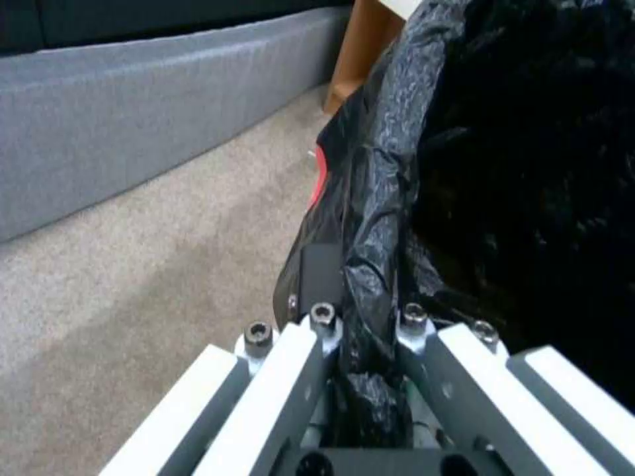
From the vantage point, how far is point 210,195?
632 millimetres

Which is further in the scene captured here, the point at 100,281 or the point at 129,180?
the point at 129,180

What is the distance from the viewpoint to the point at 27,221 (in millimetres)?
439

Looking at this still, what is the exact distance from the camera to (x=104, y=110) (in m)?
0.460

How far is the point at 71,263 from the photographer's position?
0.449m

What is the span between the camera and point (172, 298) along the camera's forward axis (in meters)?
0.482

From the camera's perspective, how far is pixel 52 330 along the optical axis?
0.394 metres

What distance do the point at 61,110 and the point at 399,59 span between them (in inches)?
18.37

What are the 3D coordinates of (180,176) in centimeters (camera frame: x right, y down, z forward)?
(-26.4, -8.8, 62.6)

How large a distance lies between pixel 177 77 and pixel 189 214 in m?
0.177

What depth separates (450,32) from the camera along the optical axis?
0.135 metres

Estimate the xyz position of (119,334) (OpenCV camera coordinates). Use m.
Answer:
(-0.259, 0.097, 0.422)

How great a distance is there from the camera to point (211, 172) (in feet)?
2.191

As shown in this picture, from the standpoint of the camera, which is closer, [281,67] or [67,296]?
[67,296]

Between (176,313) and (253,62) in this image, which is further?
(253,62)

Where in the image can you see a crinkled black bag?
(516,165)

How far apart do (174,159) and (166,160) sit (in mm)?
22

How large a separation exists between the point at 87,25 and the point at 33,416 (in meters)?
0.370
